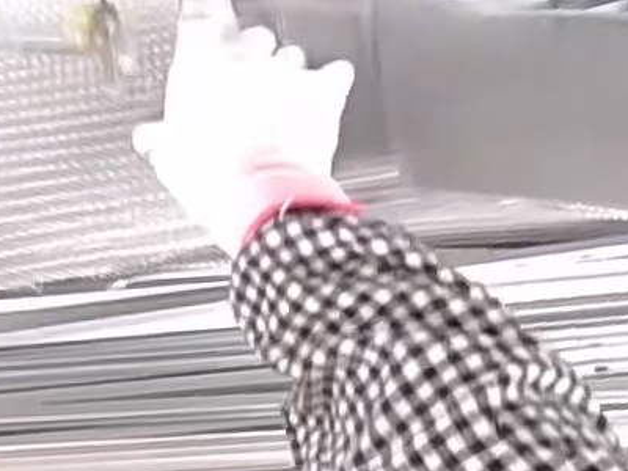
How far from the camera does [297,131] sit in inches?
19.51

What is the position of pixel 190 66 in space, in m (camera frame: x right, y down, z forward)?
(-0.062, -0.082, 0.493)

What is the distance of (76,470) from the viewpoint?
21.62 inches

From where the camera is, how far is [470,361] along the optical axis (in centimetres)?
33.8

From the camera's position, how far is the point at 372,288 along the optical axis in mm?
372

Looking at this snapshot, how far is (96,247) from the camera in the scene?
0.57 metres

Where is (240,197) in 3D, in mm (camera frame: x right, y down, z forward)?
(-34, -16, 450)

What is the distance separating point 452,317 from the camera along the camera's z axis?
0.37 meters

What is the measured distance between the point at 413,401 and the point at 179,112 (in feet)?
0.69

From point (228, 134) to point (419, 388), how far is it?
7.24 inches

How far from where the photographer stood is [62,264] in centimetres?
56.8

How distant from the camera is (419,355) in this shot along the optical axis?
1.124 ft

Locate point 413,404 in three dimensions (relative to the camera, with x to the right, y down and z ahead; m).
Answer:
(0.034, 0.060, 0.339)

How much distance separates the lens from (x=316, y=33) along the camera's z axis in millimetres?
819
